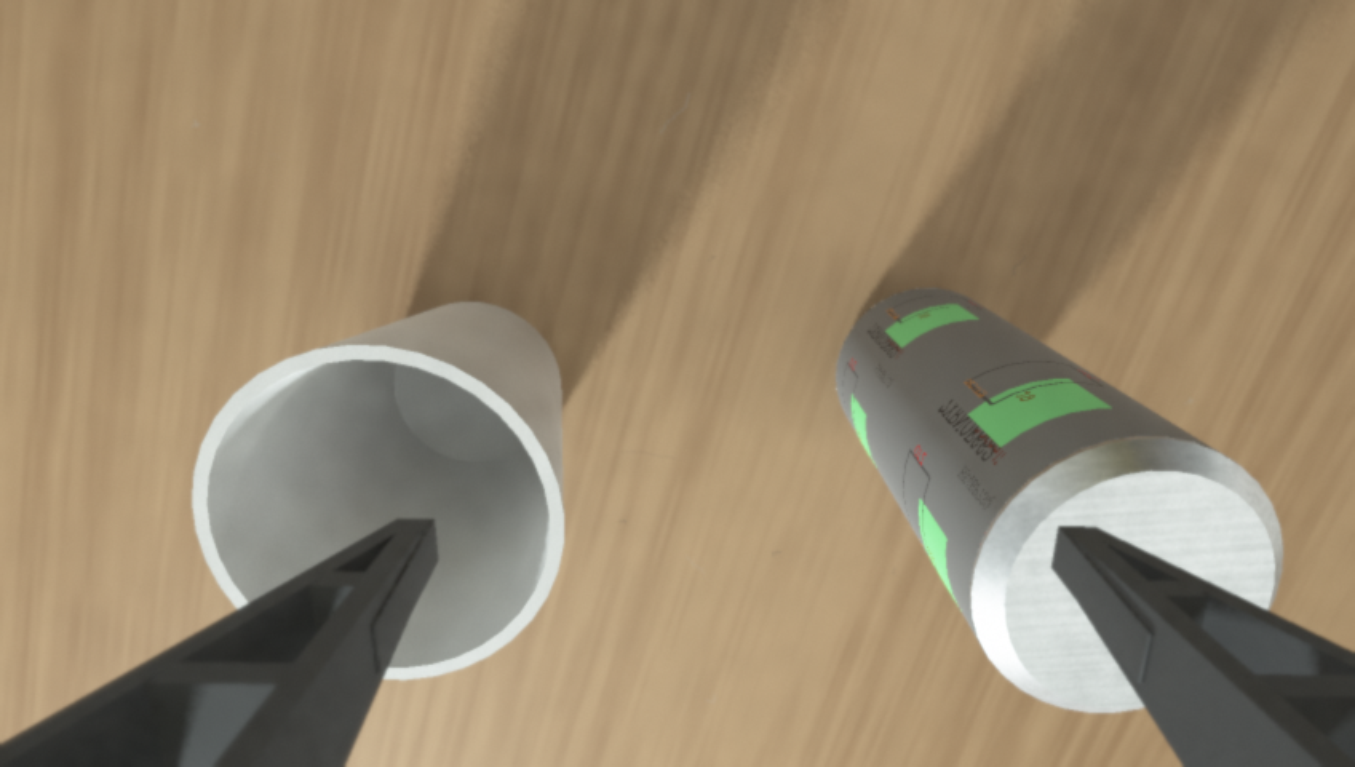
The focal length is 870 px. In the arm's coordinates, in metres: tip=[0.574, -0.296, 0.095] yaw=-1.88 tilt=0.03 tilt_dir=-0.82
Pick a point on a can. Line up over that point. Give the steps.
Can: at (1031, 467)
Where the gripper would land: (703, 313)
Gap right in the image ≈ 0.050 m
Gap up in the image ≈ 0.003 m
Image right, in the arm's axes = (cos(yaw), sin(yaw)) = (cos(-1.88), sin(-1.88)) = (-0.304, -0.953)
Image up, in the arm's axes = (-sin(yaw), cos(yaw)) = (0.953, -0.304)
Move = gap right × image right + gap up × image up = 0.050 × (-0.304, -0.953) + 0.003 × (0.953, -0.304) = (-0.012, -0.049) m
Target = tip + move = (0.574, -0.296) + (-0.012, -0.049) = (0.562, -0.345) m
Length of the move = √((-0.012)² + (-0.049)²) = 0.050 m
Already lined up (within 0.02 m)? 0.050 ≥ 0.02, so no
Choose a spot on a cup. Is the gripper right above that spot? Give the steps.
Cup: at (398, 460)
Where the gripper would land: (703, 313)
Gap right in the image ≈ -0.091 m
Gap up in the image ≈ -0.042 m
Image right, in the arm's axes = (cos(yaw), sin(yaw)) = (cos(-1.88), sin(-1.88)) = (-0.304, -0.953)
Image up, in the arm's axes = (-sin(yaw), cos(yaw)) = (0.953, -0.304)
Move = gap right × image right + gap up × image up = -0.091 × (-0.304, -0.953) + (-0.042) × (0.953, -0.304) = (-0.012, 0.099) m
Target = tip + move = (0.574, -0.296) + (-0.012, 0.099) = (0.562, -0.197) m
Length of the move = √((-0.012)² + 0.099²) = 0.100 m
Lined up (within 0.02 m)? 0.100 ≥ 0.02, so no
